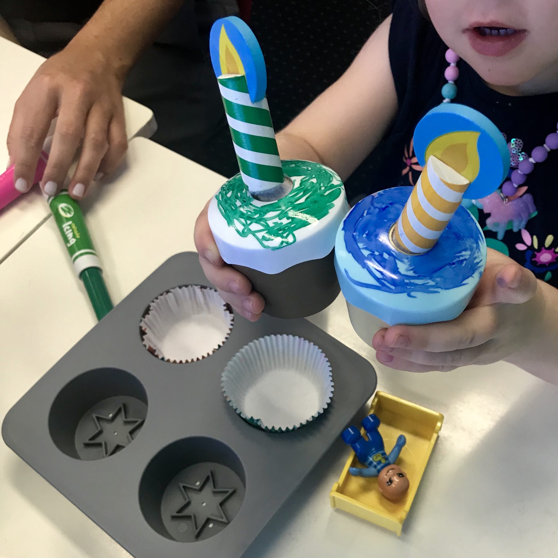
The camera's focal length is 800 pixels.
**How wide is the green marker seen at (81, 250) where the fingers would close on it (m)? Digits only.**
0.016

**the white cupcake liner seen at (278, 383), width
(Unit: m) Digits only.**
0.065

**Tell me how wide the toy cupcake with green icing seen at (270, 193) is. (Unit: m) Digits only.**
0.060

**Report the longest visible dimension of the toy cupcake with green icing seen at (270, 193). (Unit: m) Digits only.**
0.143

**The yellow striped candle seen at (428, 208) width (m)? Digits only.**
0.018

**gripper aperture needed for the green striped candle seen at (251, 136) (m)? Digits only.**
0.019

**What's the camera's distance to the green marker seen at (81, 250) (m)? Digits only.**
0.512

